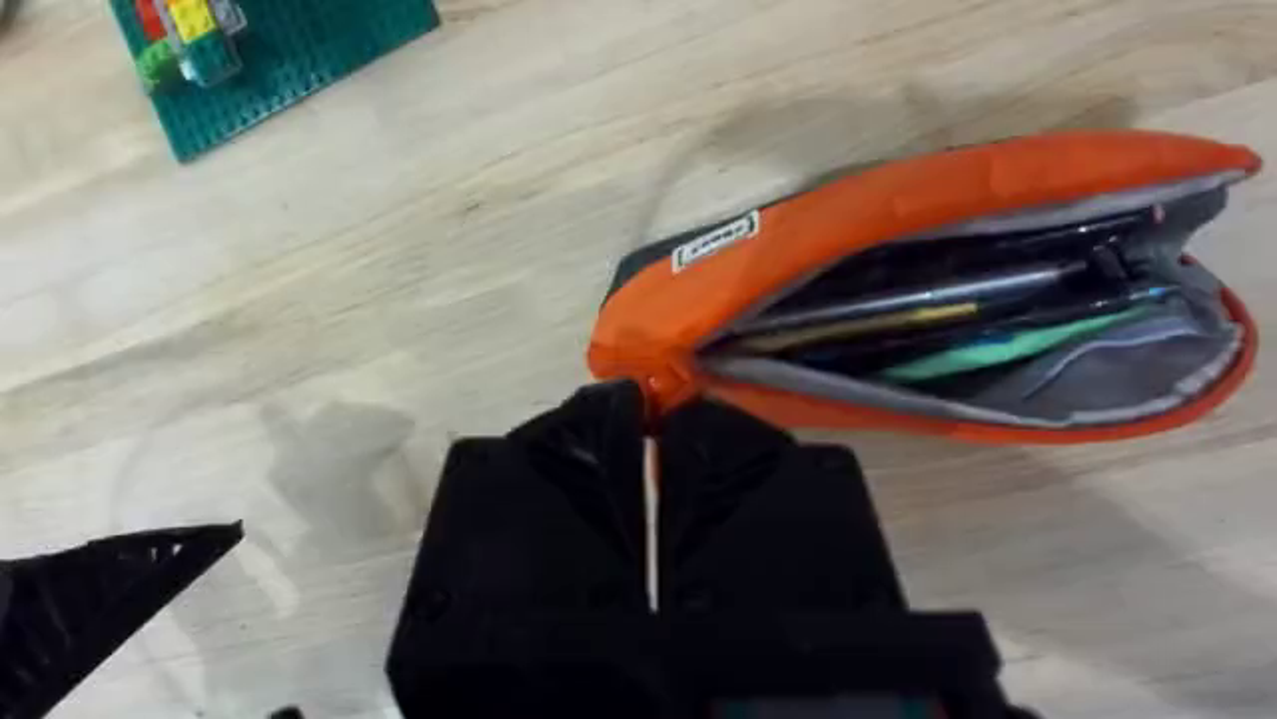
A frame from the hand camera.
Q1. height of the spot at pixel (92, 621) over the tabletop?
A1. Approximately 0.161 m

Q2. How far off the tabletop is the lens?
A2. Approximately 0.329 m

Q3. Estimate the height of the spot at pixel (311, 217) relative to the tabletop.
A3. Approximately 0.000 m

